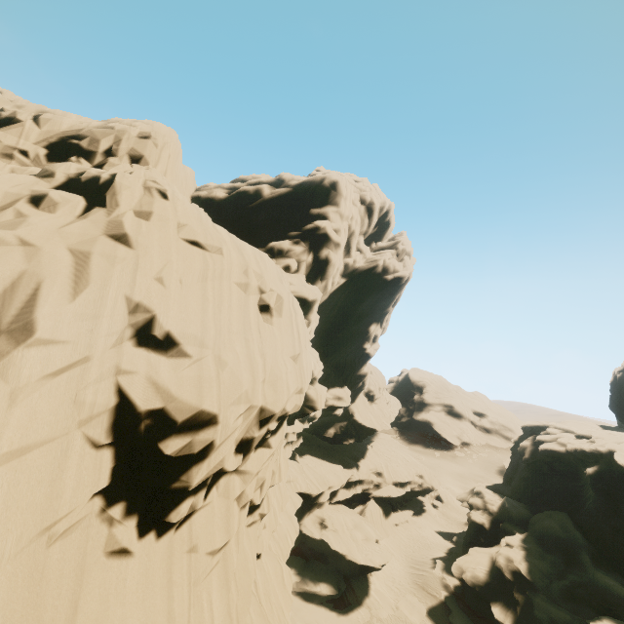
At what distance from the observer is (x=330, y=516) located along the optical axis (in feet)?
118

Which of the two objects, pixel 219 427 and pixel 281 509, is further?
pixel 281 509

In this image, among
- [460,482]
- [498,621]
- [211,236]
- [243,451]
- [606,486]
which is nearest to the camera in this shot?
[243,451]

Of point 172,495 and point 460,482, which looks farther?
point 460,482

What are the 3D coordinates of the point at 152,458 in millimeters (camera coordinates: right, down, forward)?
(-4994, 4597, 9773)

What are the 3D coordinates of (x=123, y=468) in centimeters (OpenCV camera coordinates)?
(-565, 469, 934)

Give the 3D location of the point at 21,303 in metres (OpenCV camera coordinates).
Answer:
(-7.21, -0.21, 7.75)

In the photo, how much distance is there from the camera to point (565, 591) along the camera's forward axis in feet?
86.8

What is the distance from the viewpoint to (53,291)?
814cm

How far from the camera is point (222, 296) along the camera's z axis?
42.9 feet

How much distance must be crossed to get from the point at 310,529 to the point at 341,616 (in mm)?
7608

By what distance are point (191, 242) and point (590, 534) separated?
148ft

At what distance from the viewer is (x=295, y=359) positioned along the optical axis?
1566 centimetres

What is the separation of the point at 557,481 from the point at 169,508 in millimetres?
46014

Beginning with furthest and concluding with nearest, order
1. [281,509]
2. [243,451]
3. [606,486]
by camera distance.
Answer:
[606,486] → [281,509] → [243,451]

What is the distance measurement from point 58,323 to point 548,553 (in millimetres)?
43293

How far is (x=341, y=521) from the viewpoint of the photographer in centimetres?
3609

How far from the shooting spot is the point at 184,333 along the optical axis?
1092 centimetres

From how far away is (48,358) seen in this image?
752 centimetres

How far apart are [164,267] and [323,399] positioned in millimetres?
17670

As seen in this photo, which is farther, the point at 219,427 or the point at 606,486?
the point at 606,486

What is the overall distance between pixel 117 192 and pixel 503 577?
4318cm

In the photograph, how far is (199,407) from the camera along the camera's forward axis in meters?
10.2
